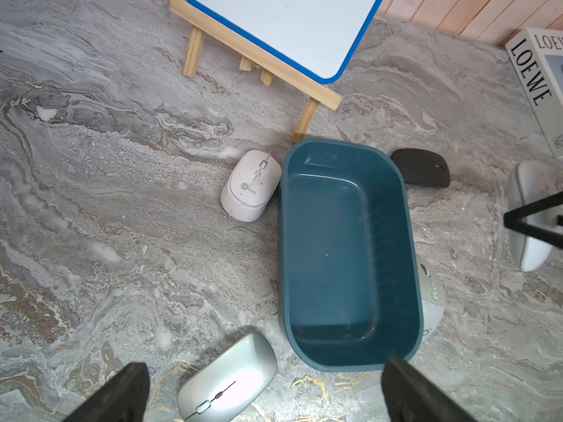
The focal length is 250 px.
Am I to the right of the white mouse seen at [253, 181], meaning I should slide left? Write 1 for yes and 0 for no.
1

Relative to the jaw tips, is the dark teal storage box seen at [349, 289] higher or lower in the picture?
higher

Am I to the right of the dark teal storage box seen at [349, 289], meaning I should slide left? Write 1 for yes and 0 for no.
0

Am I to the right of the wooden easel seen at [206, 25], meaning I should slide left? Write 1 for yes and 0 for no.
1

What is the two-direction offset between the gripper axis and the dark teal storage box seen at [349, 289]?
right 0.109m and down 0.131m

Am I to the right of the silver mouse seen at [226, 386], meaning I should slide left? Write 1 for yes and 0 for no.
1

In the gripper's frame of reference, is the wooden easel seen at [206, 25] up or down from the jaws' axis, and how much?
up 0.150m

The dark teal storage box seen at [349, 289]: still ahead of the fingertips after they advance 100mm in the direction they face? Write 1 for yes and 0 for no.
1

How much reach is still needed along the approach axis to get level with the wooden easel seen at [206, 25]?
0.286m

